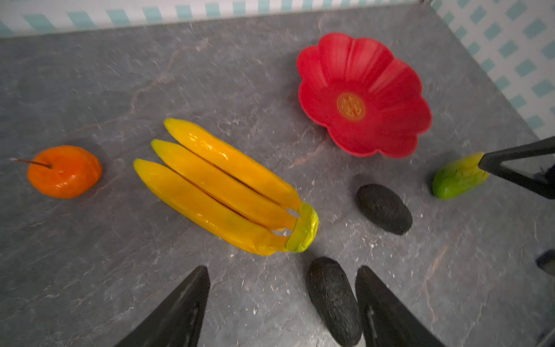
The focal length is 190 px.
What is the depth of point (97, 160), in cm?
25.6
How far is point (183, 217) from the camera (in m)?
0.265
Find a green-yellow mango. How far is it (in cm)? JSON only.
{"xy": [460, 175], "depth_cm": 32.1}
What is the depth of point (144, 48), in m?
0.350
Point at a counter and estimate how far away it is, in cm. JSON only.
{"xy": [150, 75], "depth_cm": 33.3}
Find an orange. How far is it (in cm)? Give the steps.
Position in the image: (64, 171)
Opposite edges: (52, 148), (66, 198)
Size in the image = √((66 - 52)² + (198 - 148)²) = 52 px
True size ≈ 5.8 cm
Depth = focal length × true size / size in the image = 190 × 5.8 / 52 = 21.2 cm
